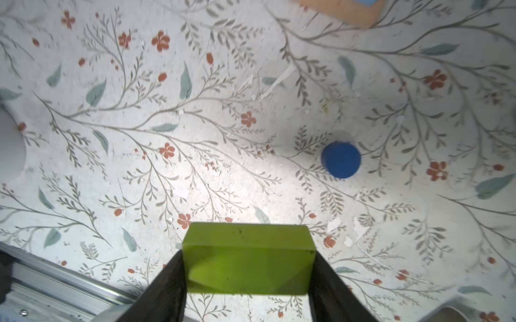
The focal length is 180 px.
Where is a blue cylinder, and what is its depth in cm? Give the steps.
Pixel: (340, 159)
Edges: (327, 171), (355, 147)
Size in the image = √((355 − 327)² + (171 − 147)²) = 37 px
Physical size ≈ 3.0 cm
Depth = focal length × physical size ÷ size in the image = 180 × 3.0 ÷ 37 = 14.6 cm
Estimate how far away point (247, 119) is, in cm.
17.3
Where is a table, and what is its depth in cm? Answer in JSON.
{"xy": [140, 112], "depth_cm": 18.2}
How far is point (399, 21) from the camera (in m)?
0.148
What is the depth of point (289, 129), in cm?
17.1
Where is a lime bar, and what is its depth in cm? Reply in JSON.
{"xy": [248, 242], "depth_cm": 8.2}
